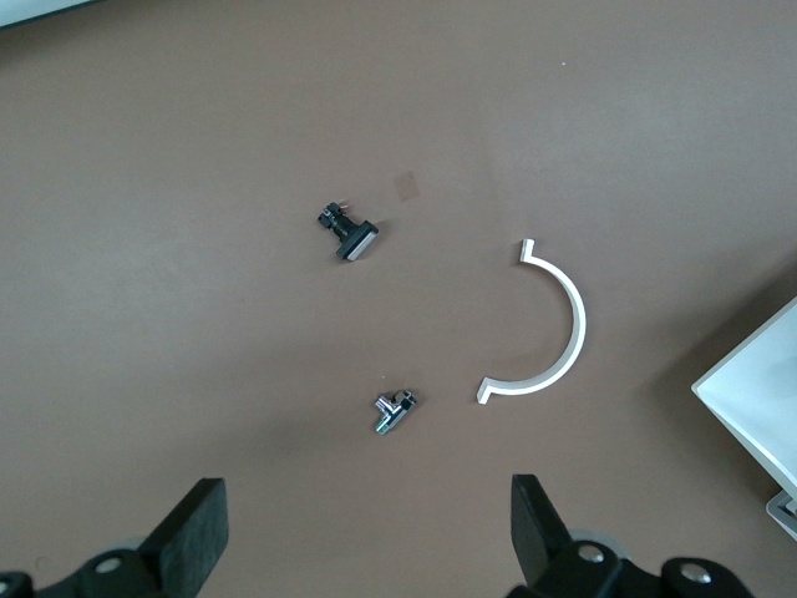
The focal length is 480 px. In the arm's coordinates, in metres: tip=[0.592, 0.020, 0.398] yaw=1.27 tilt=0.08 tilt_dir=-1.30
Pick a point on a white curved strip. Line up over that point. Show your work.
White curved strip: at (491, 386)
Spot straight below the gripper: (418, 311)
Offset right in the picture: about 0.082 m
Offset up in the picture: about -0.086 m
Picture right, in the arm's axes = (cos(yaw), sin(yaw)) = (cos(1.27), sin(1.27)) = (0.296, 0.955)
Picture up, in the arm's axes = (-sin(yaw), cos(yaw)) = (-0.955, 0.296)
Move = offset right * picture right + offset up * picture up = 0.082 * (0.296, 0.955) + (-0.086) * (-0.955, 0.296) = (0.106, 0.053) m
Target = tip + move = (0.592, 0.020) + (0.106, 0.053) = (0.698, 0.073) m
Length of the move = sqrt(0.106^2 + 0.053^2) = 0.119 m
Already lined up (within 0.02 m)? 0.119 >= 0.02, so no
